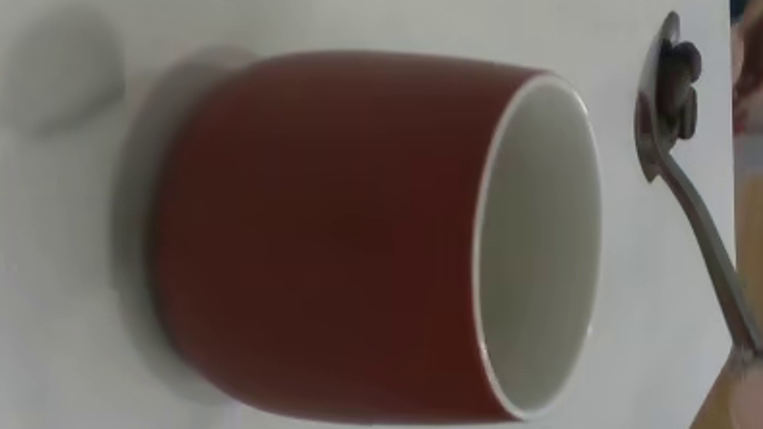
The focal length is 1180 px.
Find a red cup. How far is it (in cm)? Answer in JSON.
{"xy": [375, 236], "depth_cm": 24.5}
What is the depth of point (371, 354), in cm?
25.1
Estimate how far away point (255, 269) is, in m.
0.259
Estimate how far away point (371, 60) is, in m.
0.276
